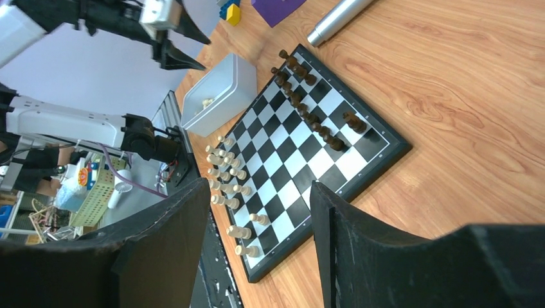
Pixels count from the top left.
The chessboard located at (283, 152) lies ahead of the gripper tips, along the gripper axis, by 19 cm.
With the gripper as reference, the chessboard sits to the right.
